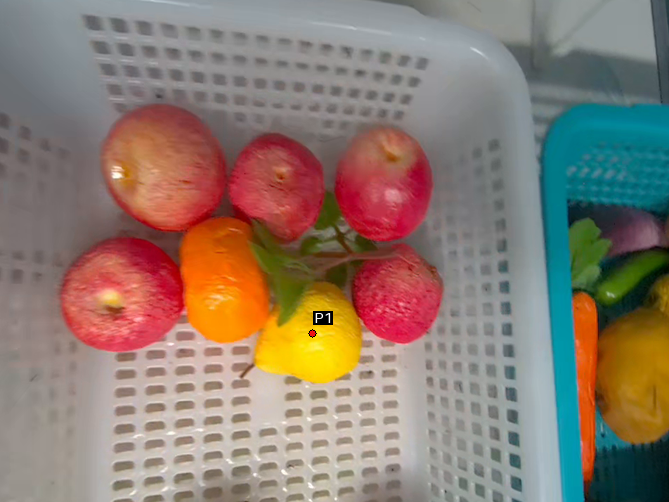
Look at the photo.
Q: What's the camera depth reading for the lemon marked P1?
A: 25.3 cm
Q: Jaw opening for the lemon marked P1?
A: 5.2 cm
